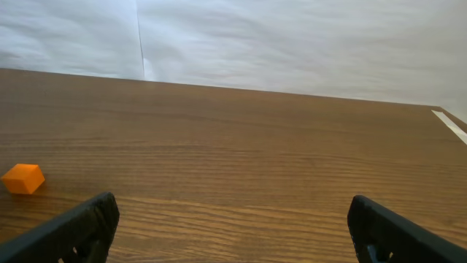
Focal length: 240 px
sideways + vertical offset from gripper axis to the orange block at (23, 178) 0.255 metres to the left and 0.109 metres down.
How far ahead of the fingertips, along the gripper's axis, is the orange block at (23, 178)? 0.149 metres.
